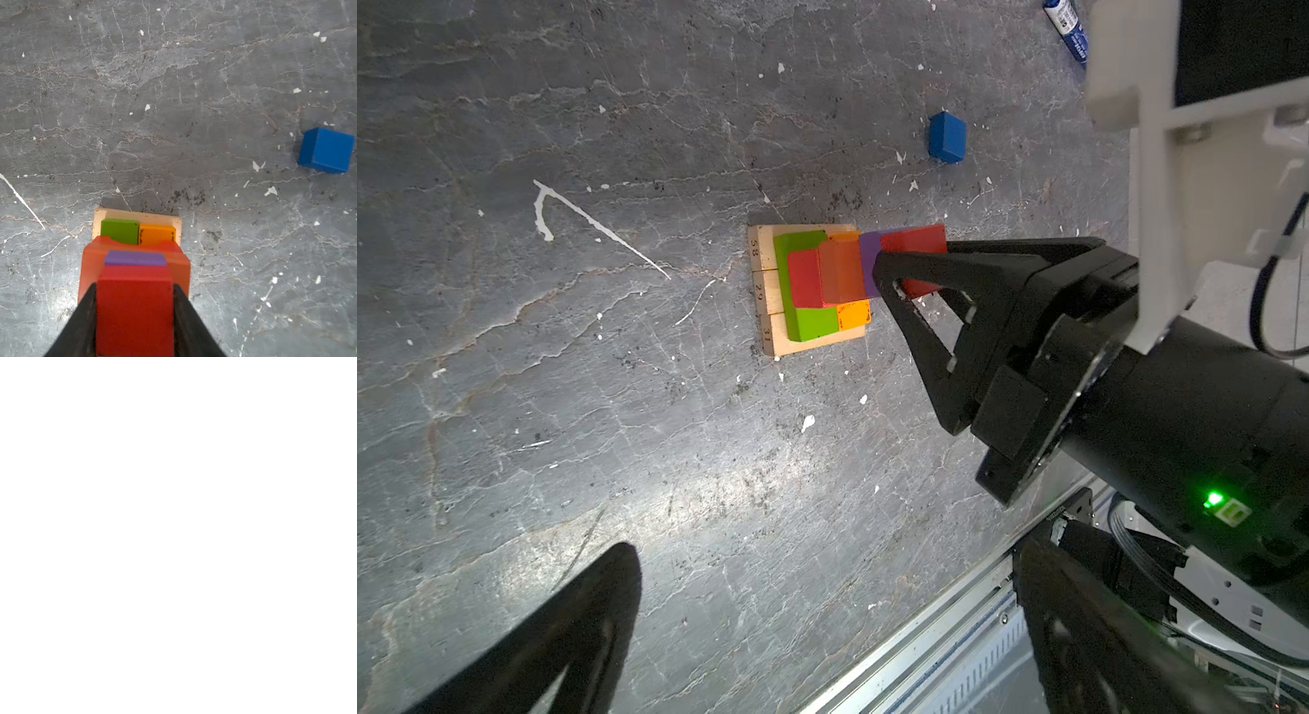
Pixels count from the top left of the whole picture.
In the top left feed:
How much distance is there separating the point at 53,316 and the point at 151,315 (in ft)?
0.481

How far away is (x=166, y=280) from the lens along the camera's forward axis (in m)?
0.083

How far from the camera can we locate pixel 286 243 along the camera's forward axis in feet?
0.661

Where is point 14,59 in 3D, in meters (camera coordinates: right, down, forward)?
(-0.160, -0.111, 0.167)

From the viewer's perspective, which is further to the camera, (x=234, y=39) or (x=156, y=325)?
(x=234, y=39)

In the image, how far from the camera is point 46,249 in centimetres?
16.3

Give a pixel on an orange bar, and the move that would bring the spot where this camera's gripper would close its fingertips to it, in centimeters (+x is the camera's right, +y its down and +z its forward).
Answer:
(157,233), offset (0.5, -1.2, 6.2)

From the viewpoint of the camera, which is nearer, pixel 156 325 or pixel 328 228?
pixel 156 325

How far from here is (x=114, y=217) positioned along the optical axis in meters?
0.161

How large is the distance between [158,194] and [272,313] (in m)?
0.138

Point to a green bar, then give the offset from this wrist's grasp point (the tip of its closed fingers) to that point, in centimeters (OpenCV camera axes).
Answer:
(120,230), offset (-2.3, -1.4, 5.6)

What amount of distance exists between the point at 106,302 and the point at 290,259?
0.581ft

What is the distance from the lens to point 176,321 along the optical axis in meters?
0.075

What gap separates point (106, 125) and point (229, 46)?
0.444 feet

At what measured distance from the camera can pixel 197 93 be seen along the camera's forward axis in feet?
0.643

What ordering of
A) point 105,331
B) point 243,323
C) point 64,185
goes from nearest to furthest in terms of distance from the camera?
point 105,331 → point 64,185 → point 243,323

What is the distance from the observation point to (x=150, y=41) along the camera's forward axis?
7.53 inches

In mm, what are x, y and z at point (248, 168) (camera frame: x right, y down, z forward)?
(60, -9, 200)

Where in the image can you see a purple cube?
(135, 259)

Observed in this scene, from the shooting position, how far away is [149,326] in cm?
7.8
